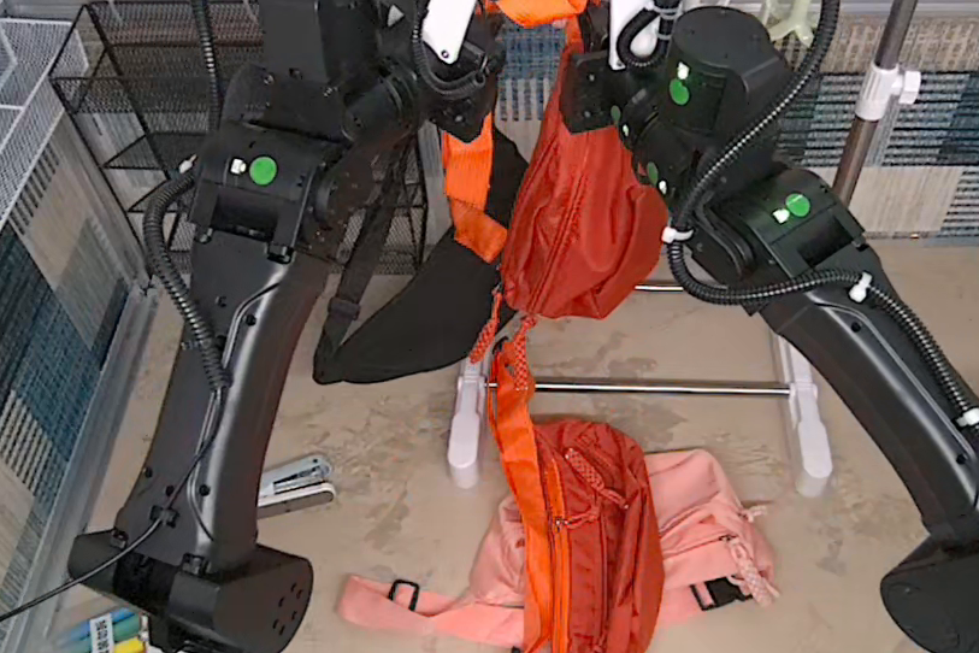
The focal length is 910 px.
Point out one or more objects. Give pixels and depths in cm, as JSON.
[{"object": "white wire basket", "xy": [10, 95], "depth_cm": 90.7}]
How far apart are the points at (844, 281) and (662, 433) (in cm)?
54.6
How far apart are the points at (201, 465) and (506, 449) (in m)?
0.494
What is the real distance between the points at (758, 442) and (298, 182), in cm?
69.6
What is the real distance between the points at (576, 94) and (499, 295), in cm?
30.9
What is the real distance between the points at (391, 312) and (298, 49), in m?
0.483
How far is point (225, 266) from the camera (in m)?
0.487
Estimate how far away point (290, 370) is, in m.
0.529
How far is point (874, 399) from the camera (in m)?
0.539
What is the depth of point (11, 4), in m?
0.934
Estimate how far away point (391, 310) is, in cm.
95.3
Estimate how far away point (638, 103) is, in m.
0.597
